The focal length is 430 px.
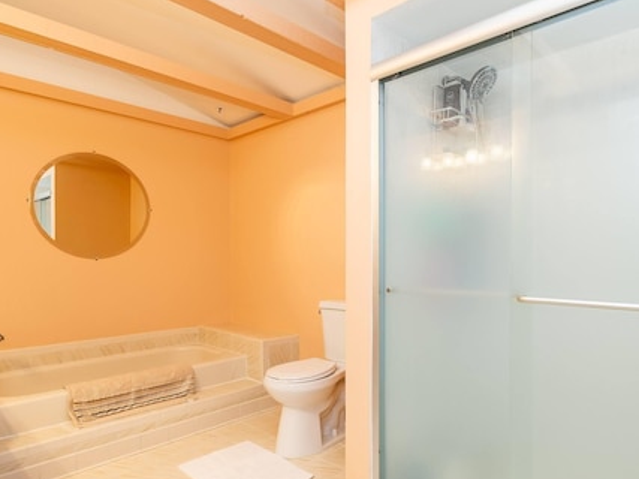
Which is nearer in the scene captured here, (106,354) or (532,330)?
(532,330)

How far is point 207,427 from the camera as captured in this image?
2872mm

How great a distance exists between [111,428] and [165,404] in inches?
14.1

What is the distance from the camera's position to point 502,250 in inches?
56.7

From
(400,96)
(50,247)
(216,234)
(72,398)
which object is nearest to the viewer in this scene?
(400,96)

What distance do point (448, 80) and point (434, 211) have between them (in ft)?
1.65

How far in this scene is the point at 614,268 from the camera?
1.21 metres

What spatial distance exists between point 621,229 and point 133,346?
3449mm

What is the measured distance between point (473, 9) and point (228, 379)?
284 cm

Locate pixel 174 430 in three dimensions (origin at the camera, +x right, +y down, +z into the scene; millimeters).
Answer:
(-906, 1213, 2727)

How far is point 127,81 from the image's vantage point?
11.9 ft

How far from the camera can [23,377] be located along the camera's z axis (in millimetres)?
2982

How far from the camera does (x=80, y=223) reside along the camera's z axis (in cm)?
348

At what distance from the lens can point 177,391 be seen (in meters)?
2.91

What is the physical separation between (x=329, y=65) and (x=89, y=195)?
2.16 m

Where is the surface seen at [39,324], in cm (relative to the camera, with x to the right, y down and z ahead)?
(-197, 61, 322)

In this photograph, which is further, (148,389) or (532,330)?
(148,389)

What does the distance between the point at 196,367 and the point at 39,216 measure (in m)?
1.55

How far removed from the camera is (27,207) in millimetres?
3231

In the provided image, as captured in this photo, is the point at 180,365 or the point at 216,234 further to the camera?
the point at 216,234

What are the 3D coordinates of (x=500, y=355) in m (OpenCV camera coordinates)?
(0.64, 0.41, 1.43)

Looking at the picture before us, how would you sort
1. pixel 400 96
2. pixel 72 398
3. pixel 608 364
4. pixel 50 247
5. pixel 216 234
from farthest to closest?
pixel 216 234 → pixel 50 247 → pixel 72 398 → pixel 400 96 → pixel 608 364

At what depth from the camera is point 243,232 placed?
13.4 ft
